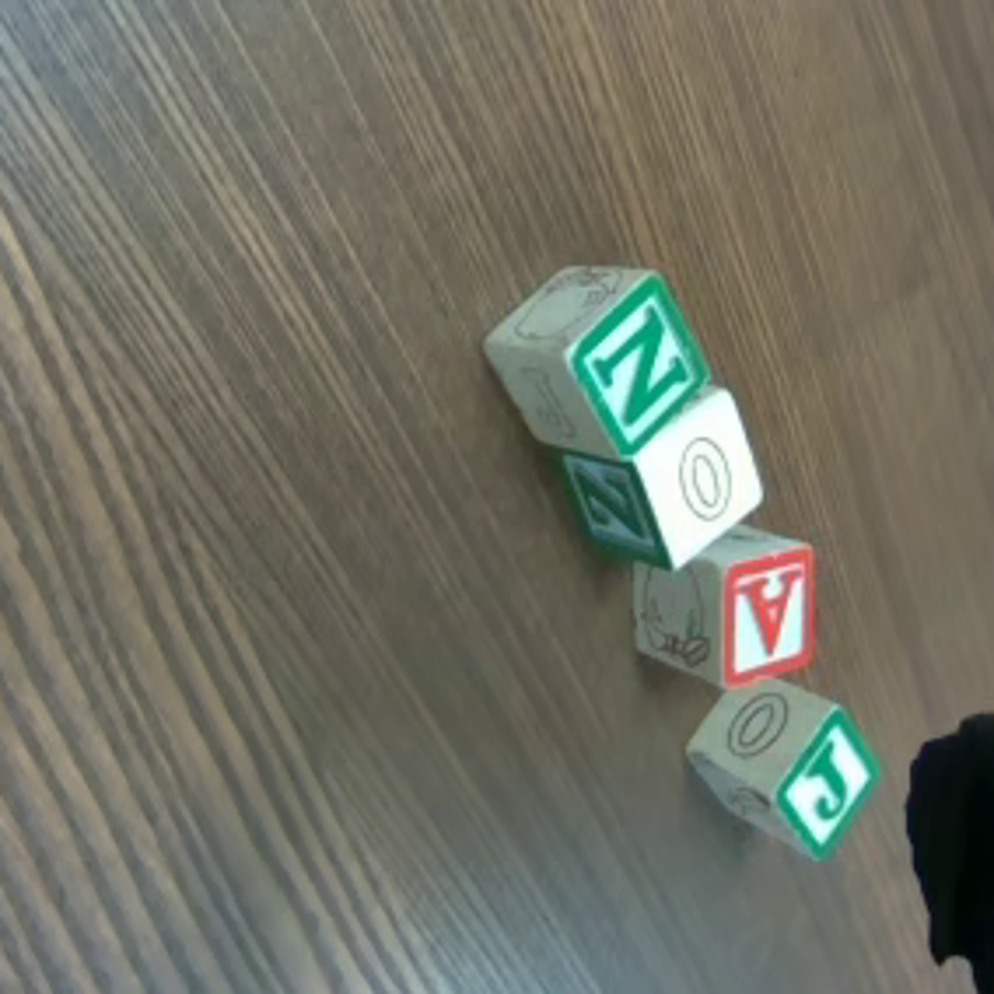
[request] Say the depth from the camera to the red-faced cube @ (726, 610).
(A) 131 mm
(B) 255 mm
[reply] B
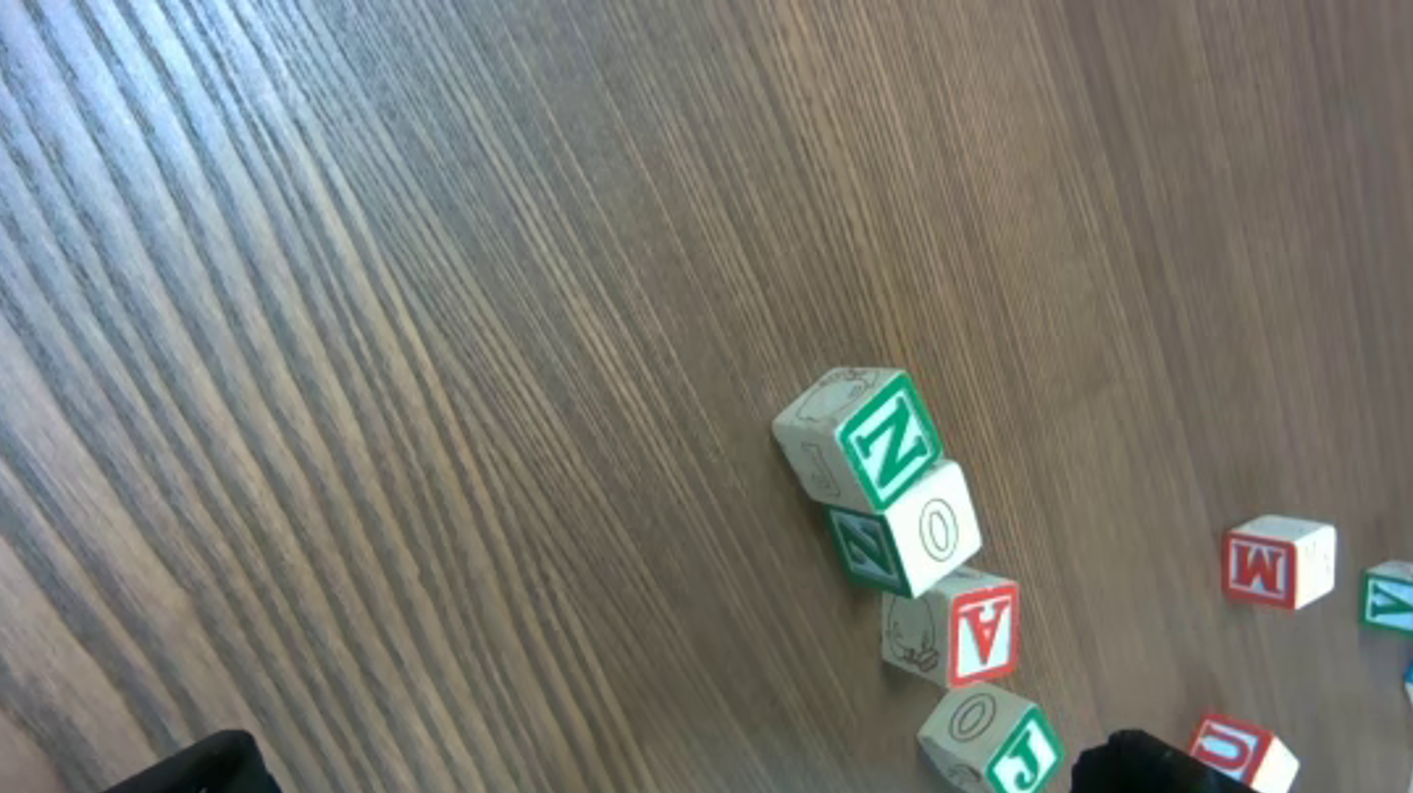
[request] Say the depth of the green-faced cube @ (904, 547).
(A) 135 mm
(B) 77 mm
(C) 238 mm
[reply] C
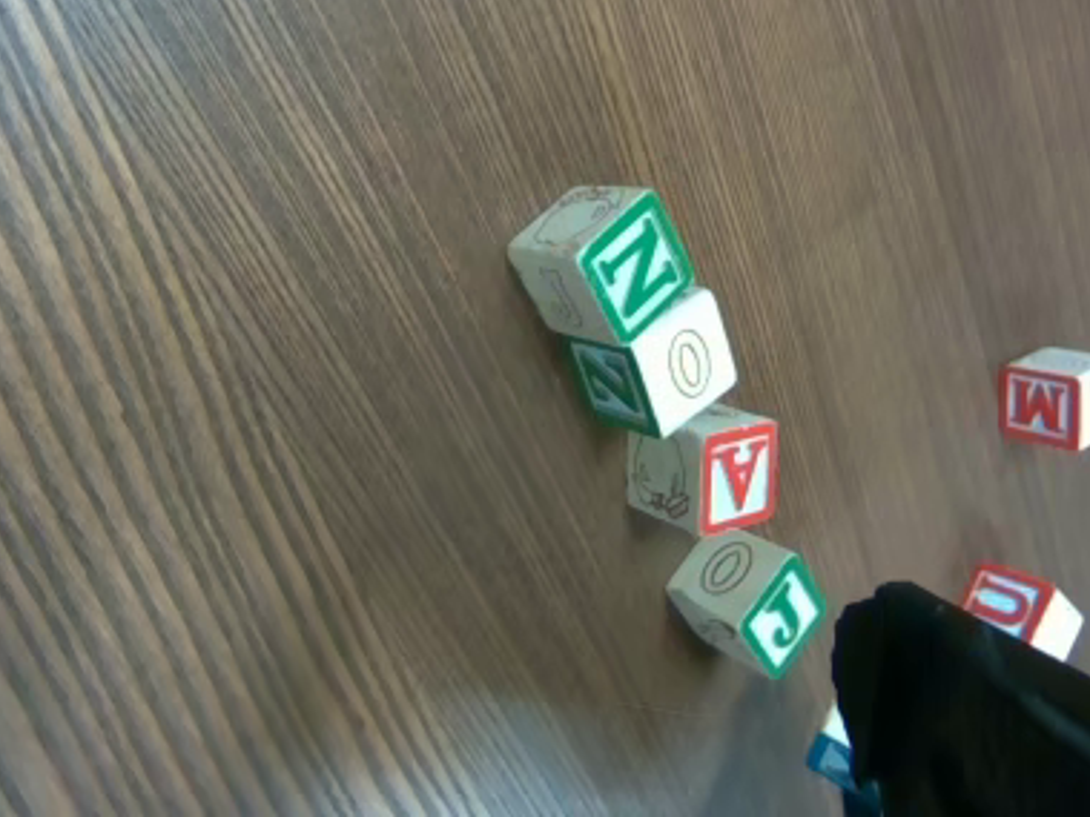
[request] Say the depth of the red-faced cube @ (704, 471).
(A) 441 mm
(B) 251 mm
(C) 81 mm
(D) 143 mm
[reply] B
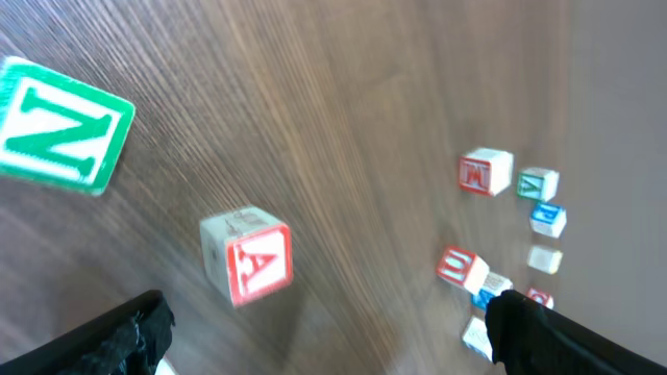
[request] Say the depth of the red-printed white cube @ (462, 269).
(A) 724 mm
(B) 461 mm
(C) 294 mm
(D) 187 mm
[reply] C
